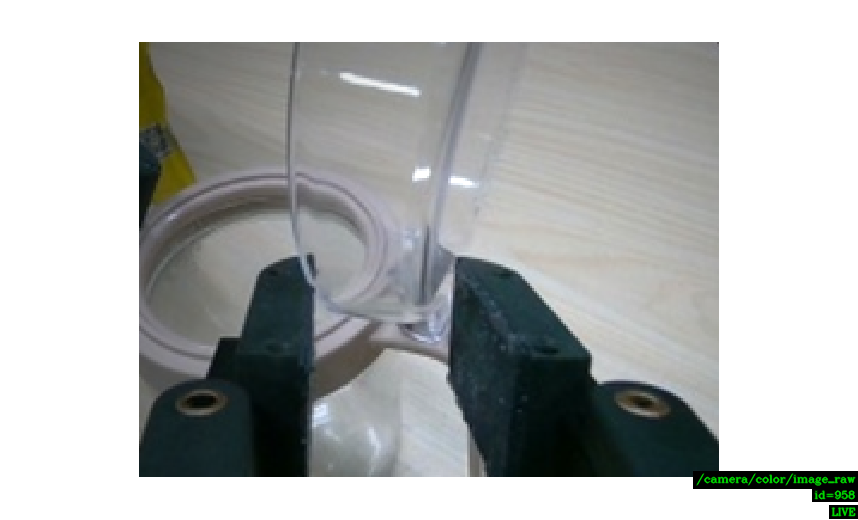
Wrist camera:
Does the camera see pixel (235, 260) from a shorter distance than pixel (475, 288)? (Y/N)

N

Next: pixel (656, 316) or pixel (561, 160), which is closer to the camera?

pixel (656, 316)

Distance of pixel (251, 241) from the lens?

around 29.7 cm

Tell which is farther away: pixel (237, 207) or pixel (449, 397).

pixel (449, 397)

